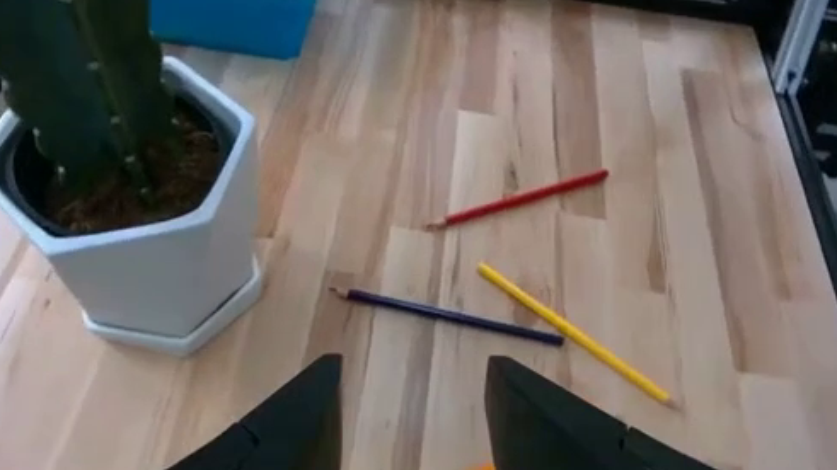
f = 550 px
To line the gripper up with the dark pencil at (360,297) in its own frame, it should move 21 millimeters left and 91 millimeters down.
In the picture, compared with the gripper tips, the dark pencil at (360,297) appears higher.
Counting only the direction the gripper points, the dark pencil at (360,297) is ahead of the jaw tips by 286 millimeters.
